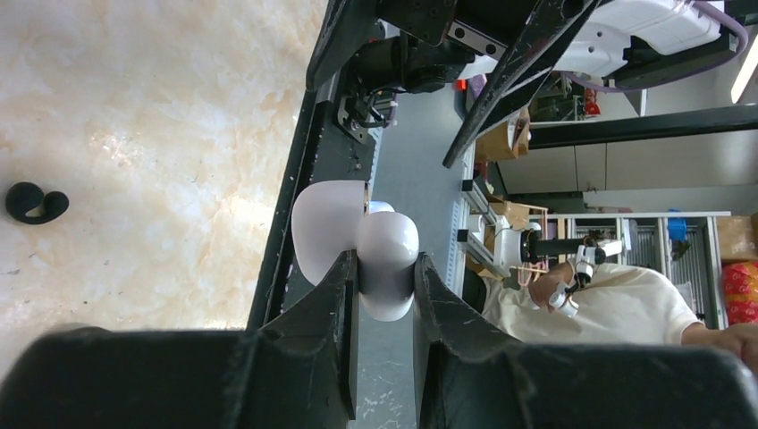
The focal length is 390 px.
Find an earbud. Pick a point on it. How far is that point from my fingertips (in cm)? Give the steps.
Where the fingertips would meet: at (385, 264), depth ≈ 14.9 cm
Earbud: at (24, 197), depth ≈ 20.7 cm
Forward = object depth - fingertip depth = 20.7 - 14.9 = 5.8 cm
Right of the fingertips ≈ -19.6 cm
Down from the fingertips ≈ -2.9 cm
Distance = √(forward² + right² + down²) = √(5.8² + (-19.6)² + (-2.9)²) = 20.6 cm
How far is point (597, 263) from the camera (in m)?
1.002
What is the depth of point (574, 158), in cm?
440.2
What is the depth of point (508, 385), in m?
0.042
